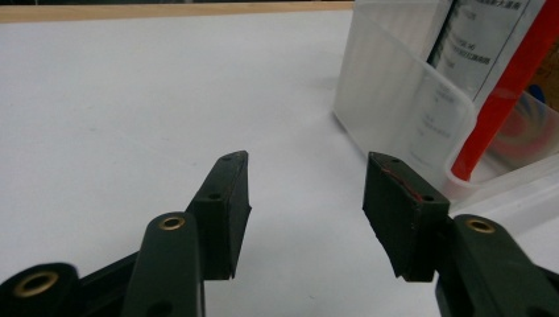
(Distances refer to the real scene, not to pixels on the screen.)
The estimated distance from the point at (255, 138) to the point at (386, 221) is 0.154 m.
The estimated distance from the point at (135, 193) to the point at (364, 156) is 0.169 m.
The estimated distance from the point at (537, 260) to the point at (484, 246) is 0.188 m.
From where the picture was taken, the point at (484, 246) is about 0.060 m away.
Depth-wise, of the point at (135, 193) and the point at (255, 138), the nearer is the point at (135, 193).
Of the point at (411, 163) and the point at (364, 156), the one farther from the camera is the point at (364, 156).
In this photo, of the point at (537, 260) and the point at (386, 221), the one closer to the camera is the point at (386, 221).
